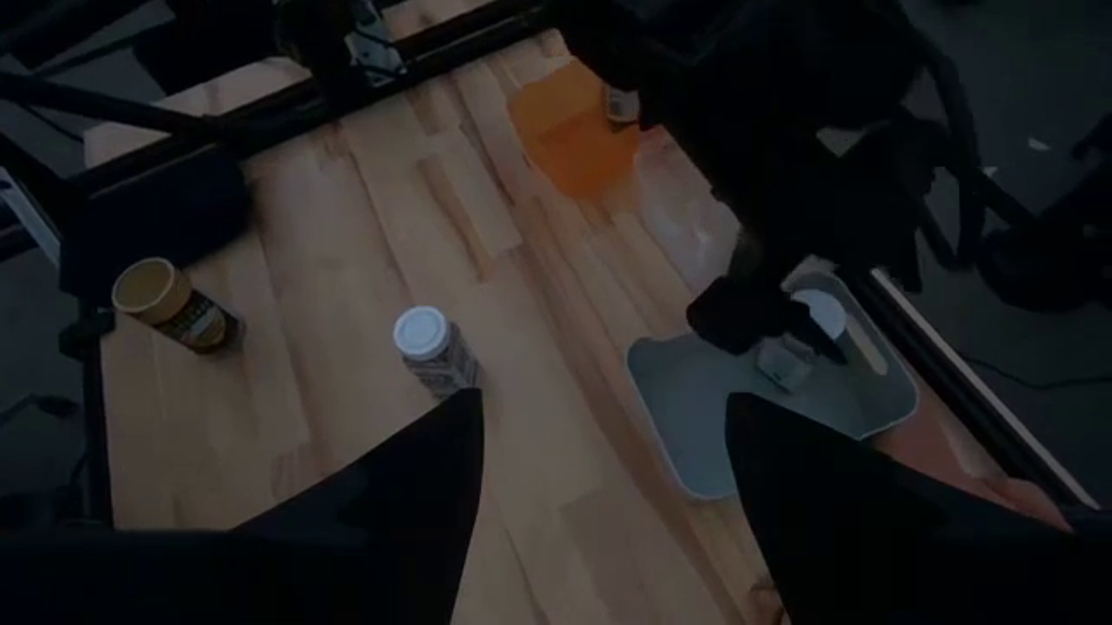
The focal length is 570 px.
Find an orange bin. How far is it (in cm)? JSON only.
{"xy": [581, 153], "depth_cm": 66.3}
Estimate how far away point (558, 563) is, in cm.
46.8
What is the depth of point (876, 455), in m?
0.077
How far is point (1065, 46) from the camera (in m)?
1.710
